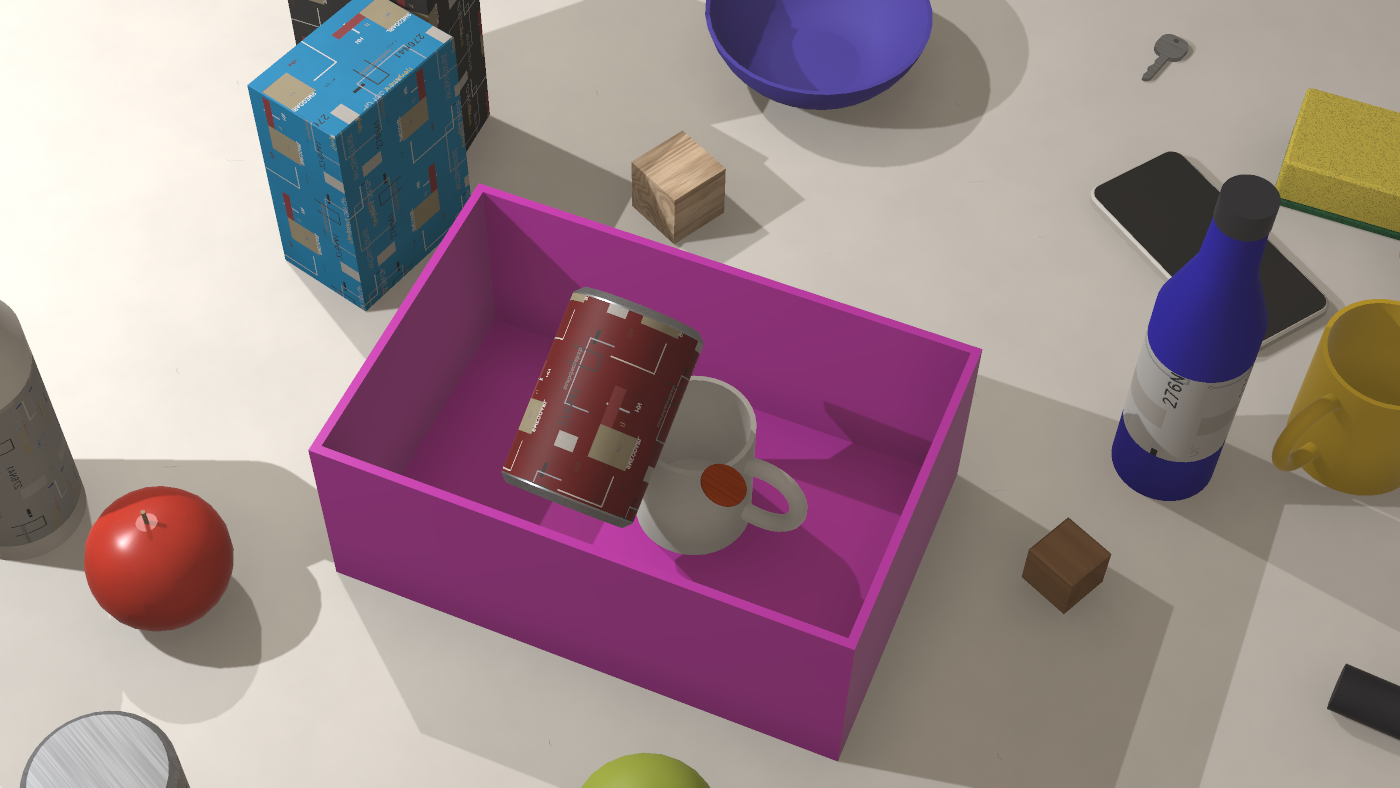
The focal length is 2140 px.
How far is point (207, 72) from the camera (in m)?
1.428
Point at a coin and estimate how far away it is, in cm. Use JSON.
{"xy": [723, 485], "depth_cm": 113.6}
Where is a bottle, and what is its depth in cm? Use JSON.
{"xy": [1199, 351], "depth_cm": 112.7}
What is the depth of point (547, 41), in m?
1.451
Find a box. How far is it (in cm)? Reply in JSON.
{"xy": [363, 147], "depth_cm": 121.4}
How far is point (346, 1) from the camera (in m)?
1.275
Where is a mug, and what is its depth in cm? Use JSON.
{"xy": [1341, 417], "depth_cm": 120.0}
